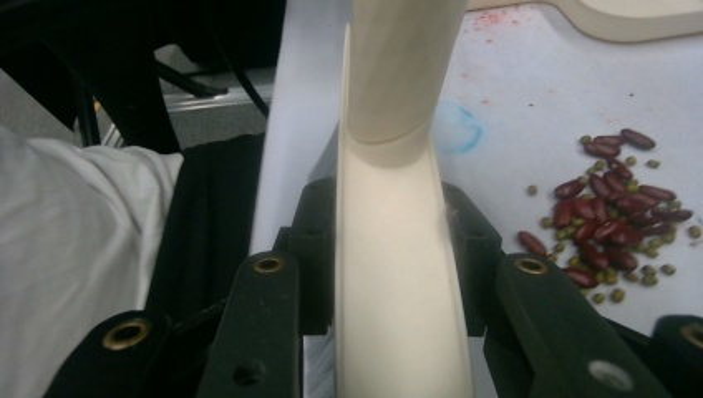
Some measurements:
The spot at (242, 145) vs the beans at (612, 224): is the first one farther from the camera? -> yep
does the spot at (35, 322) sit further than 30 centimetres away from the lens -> nope
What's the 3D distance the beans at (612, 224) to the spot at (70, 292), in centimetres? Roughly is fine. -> 26 centimetres
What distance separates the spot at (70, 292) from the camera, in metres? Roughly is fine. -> 0.18 metres
